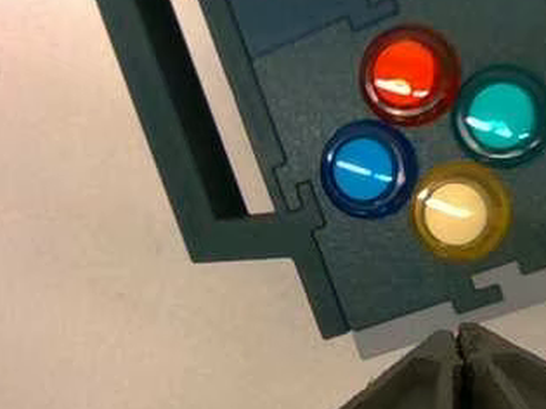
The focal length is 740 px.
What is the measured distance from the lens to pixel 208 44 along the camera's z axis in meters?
0.353

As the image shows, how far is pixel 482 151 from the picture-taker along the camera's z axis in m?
0.224

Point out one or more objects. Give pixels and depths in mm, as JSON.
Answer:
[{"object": "red button", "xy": [408, 71], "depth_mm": 229}, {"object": "blue button", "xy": [366, 170], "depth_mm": 235}, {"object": "green button", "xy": [503, 115], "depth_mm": 218}]

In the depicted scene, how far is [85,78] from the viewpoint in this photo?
38.4 centimetres

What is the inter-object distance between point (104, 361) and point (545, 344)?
0.718ft

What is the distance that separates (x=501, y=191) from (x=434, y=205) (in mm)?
22

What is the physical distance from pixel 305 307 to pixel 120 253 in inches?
3.89

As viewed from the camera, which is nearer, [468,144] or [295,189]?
[468,144]

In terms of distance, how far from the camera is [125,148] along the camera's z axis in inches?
14.89

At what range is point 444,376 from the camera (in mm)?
105

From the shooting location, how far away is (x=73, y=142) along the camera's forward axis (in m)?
0.389

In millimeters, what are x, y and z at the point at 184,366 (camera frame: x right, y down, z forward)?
(-41, 80, 375)

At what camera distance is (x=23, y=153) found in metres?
0.401

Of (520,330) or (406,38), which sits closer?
(406,38)

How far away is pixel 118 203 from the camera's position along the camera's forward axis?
15.05 inches

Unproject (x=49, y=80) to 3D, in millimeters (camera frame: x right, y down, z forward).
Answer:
(-107, -61, 392)

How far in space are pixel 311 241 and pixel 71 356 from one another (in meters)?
0.196

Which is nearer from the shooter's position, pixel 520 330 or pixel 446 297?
pixel 446 297
